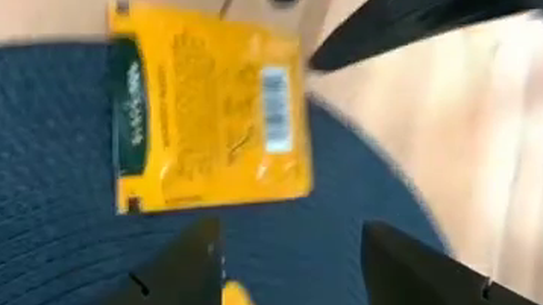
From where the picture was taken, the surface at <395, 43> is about 16.3 centimetres away.
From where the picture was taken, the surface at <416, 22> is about 15.3 centimetres away.
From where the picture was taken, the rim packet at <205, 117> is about 16.0 centimetres away.
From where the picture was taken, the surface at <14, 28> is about 13.2 centimetres away.
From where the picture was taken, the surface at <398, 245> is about 9.2 centimetres away.
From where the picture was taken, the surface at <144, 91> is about 15.0 centimetres away.
